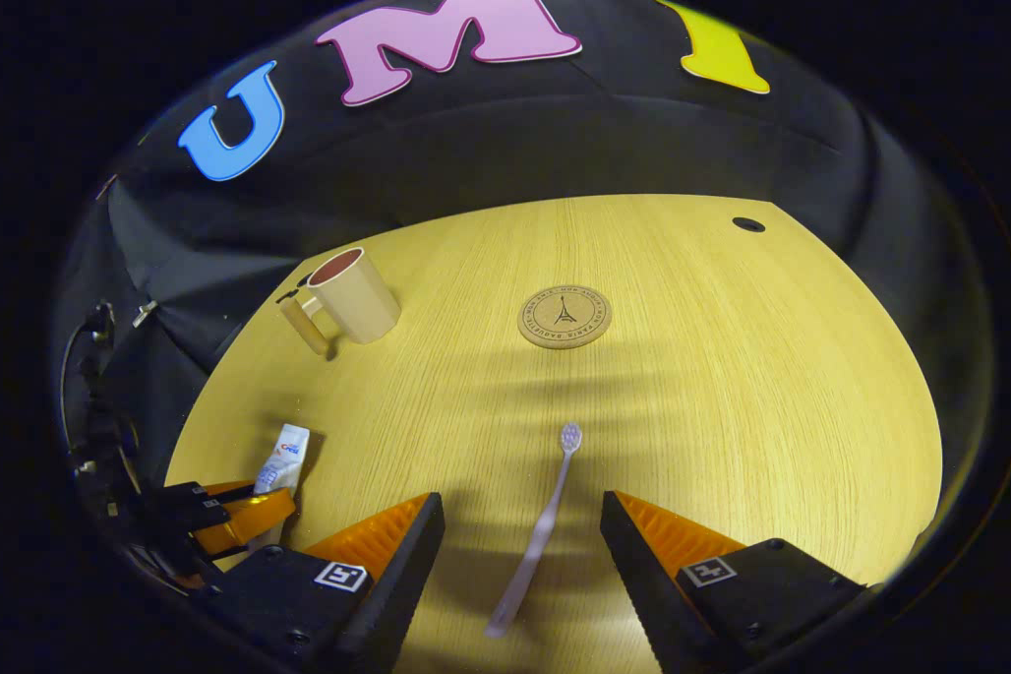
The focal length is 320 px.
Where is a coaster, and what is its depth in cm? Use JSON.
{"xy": [565, 313], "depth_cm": 29.9}
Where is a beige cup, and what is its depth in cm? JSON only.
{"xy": [346, 286], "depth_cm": 29.4}
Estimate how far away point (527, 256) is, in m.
0.40
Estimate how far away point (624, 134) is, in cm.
34.4
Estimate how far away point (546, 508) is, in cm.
18.2
